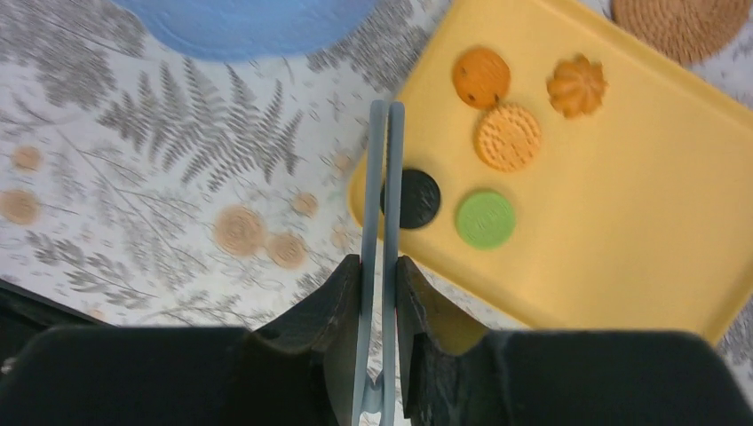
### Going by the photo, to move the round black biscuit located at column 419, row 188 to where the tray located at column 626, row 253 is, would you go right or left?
Right.

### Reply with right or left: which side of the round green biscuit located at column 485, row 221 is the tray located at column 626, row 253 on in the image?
Right.

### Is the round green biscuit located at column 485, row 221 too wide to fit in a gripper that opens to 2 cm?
Yes.

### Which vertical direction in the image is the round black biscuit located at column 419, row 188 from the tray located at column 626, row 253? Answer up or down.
Up.

